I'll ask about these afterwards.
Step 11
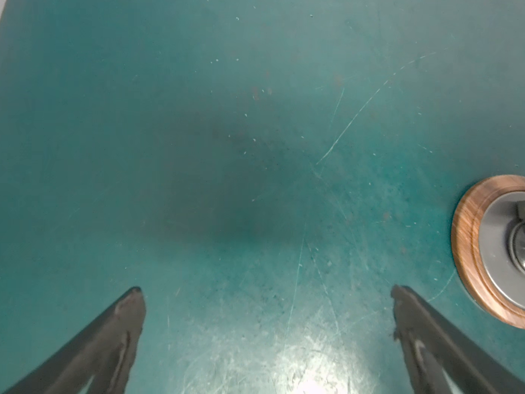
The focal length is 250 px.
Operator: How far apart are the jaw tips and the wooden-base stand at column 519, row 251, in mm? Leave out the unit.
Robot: 175
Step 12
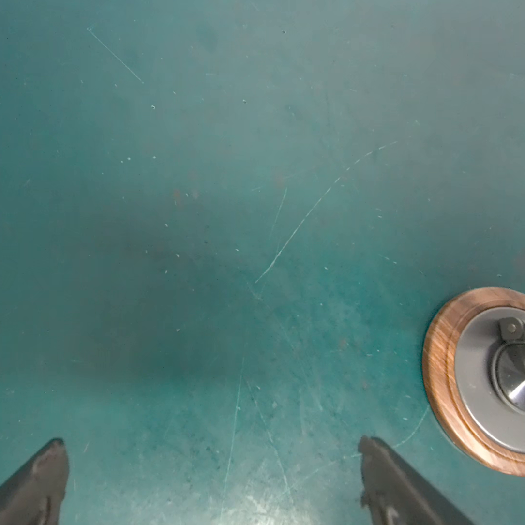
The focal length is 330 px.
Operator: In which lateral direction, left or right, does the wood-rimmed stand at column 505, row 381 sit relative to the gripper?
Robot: right
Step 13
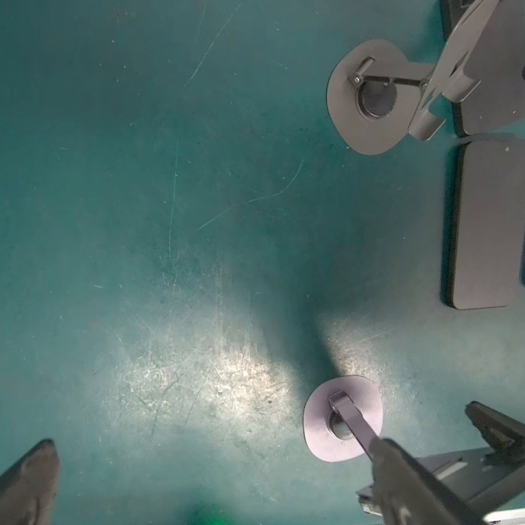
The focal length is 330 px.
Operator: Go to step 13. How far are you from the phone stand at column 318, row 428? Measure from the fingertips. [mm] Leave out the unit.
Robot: 258
